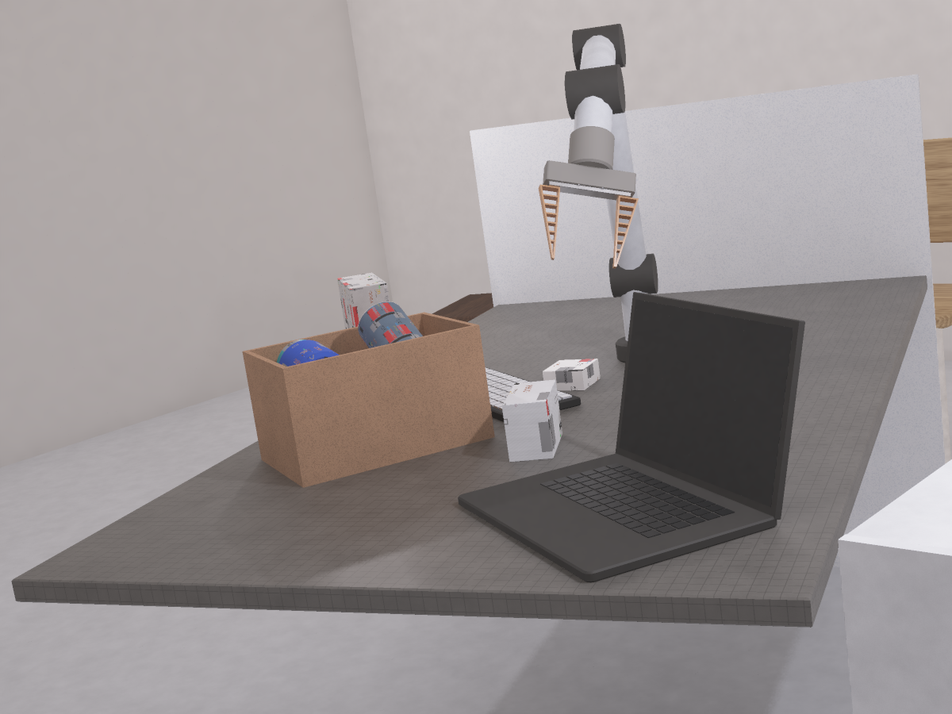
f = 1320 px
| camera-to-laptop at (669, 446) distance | 5 feet. |
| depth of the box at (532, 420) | 6 feet. |
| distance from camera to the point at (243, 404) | 18 feet. |
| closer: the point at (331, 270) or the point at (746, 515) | The point at (746, 515). |
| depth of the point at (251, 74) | 19 feet. |
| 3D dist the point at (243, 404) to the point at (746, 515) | 14 feet. |
